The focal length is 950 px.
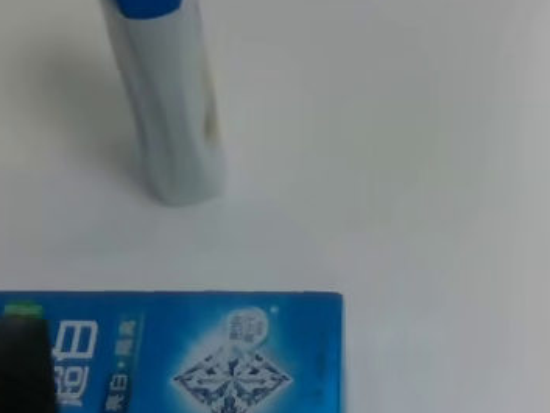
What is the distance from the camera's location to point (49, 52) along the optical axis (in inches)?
19.45

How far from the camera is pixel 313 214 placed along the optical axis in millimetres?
437

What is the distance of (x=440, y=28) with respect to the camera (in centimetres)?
49.6

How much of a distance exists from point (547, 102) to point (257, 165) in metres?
0.15

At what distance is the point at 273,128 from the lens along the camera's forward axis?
18.26 inches

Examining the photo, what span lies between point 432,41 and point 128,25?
0.688ft

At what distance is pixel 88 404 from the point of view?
13.82 inches

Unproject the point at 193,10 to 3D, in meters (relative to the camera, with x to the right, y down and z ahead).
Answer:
(-0.029, -0.071, 0.342)

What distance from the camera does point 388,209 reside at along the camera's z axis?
0.44m

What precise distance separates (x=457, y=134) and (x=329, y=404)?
168 mm

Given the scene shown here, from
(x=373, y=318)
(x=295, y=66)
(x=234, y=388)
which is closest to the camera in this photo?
(x=234, y=388)

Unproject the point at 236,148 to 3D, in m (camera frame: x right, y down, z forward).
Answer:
(-0.019, -0.028, 0.458)

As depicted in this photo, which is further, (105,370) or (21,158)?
(21,158)

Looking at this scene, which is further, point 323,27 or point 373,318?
point 323,27

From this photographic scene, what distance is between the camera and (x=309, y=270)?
42.2cm

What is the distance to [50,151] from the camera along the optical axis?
1.509ft

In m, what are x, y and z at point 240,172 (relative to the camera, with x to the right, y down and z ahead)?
(-0.016, -0.016, 0.451)

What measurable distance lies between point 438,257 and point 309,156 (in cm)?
8.0

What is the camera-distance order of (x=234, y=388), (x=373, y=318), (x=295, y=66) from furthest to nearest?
(x=295, y=66) → (x=373, y=318) → (x=234, y=388)

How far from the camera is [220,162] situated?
0.42 m

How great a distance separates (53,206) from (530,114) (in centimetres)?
23.2

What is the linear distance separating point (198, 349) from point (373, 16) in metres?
0.23

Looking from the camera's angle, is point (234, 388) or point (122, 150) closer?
point (234, 388)
